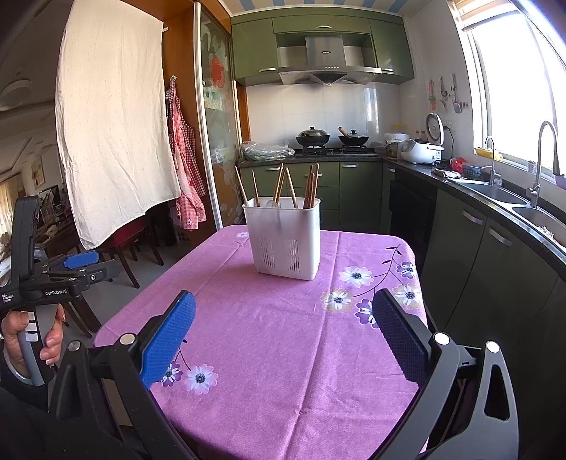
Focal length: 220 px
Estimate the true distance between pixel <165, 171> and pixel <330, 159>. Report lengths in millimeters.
1293 mm
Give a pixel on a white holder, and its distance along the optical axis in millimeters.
<287, 240>, 412 mm
